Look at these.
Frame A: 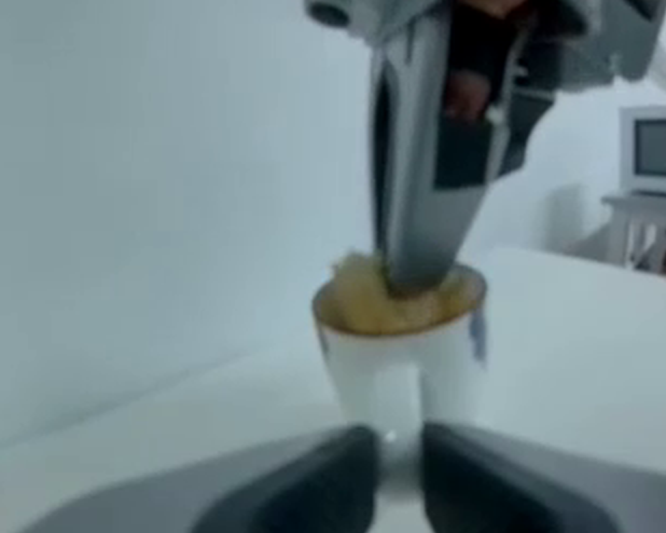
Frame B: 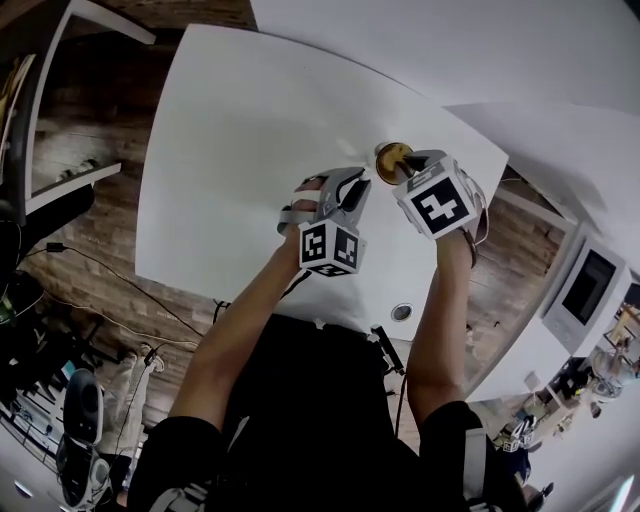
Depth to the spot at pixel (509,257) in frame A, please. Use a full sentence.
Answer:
The camera is separated from the spot at pixel (509,257) in frame A by 36.9 cm.
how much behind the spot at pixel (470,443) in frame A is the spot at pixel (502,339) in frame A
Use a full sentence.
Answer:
The depth of the spot at pixel (502,339) in frame A minus the depth of the spot at pixel (470,443) in frame A comes out to 14.2 cm.
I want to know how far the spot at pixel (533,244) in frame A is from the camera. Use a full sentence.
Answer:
The spot at pixel (533,244) in frame A is at a depth of 82.5 cm.
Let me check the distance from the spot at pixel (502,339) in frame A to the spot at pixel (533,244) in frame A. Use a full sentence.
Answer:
The distance from the spot at pixel (502,339) in frame A to the spot at pixel (533,244) in frame A is 75.7 cm.
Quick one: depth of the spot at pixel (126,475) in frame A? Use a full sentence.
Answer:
The distance between the lens and the spot at pixel (126,475) in frame A is 17.6 cm.
